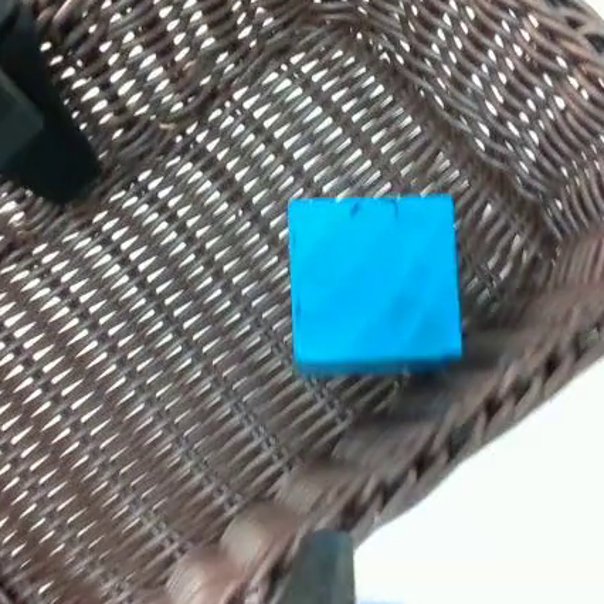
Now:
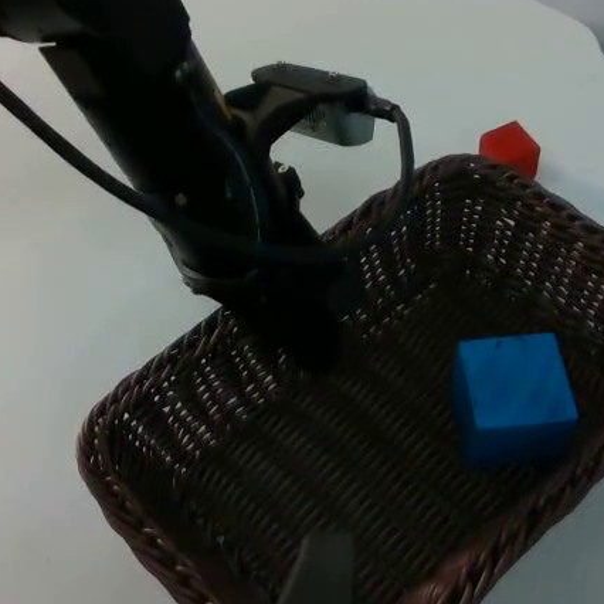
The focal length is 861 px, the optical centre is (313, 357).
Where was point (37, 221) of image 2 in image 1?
out of view
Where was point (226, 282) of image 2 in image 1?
moved
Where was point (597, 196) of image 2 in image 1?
out of view
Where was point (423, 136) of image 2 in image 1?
out of view
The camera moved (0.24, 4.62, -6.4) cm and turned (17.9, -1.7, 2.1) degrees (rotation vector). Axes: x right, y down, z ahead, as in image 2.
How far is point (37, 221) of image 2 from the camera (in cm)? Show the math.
In image 1: out of view, so can't triangulate
Depth ~ 58.5 cm
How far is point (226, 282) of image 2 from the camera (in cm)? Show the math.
In image 1: it moved, so can't triangulate
Depth ~ 39.2 cm
